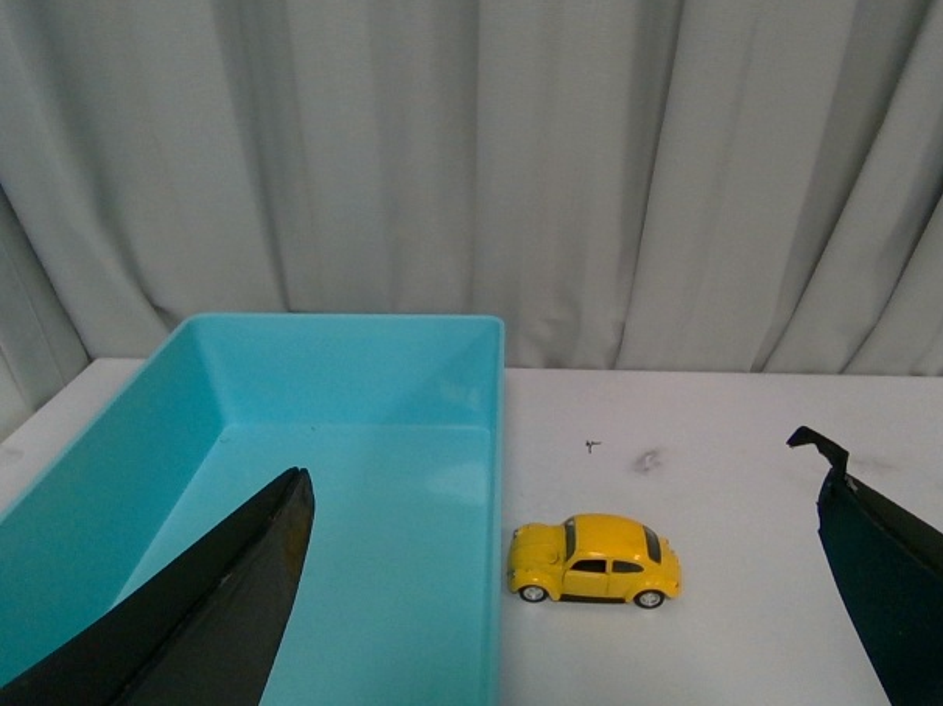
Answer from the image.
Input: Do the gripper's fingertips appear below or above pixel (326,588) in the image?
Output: above
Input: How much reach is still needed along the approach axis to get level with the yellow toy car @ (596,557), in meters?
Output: 0.173 meters
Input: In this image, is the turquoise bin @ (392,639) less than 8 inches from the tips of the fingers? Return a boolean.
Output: false
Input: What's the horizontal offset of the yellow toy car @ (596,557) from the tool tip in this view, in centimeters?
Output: right: 4.9 centimeters
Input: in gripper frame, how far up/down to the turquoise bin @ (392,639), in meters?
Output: down: 0.256 meters
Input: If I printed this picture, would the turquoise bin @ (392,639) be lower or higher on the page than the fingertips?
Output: lower
